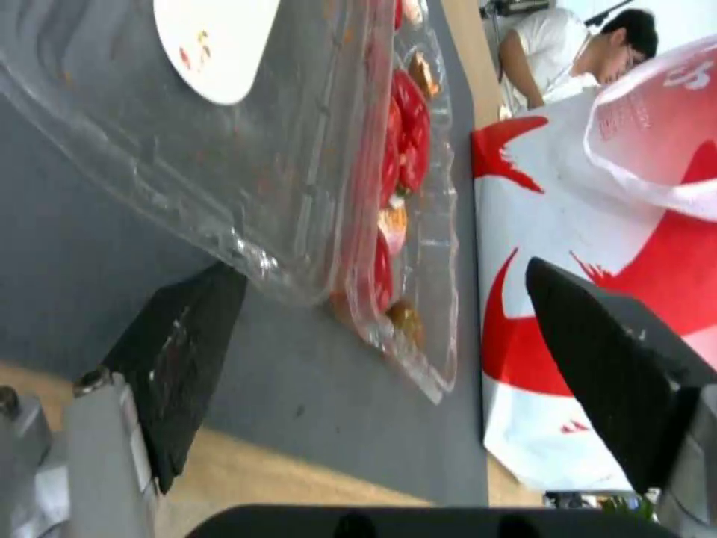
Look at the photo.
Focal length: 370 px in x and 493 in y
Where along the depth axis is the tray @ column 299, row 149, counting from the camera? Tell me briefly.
158 millimeters or so.
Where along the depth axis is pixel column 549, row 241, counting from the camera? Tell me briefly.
329 millimeters or so.
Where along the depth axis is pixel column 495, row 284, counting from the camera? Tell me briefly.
361 millimeters or so.
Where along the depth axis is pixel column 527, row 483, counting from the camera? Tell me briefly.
371 millimeters or so.
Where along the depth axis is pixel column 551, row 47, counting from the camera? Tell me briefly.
1837 millimeters or so.
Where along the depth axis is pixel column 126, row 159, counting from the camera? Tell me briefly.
95 millimeters or so.
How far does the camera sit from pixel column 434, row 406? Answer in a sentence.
Pixel column 434, row 406 sits about 251 millimeters away.
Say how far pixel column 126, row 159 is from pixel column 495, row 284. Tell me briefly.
Straight line: 334 millimeters.
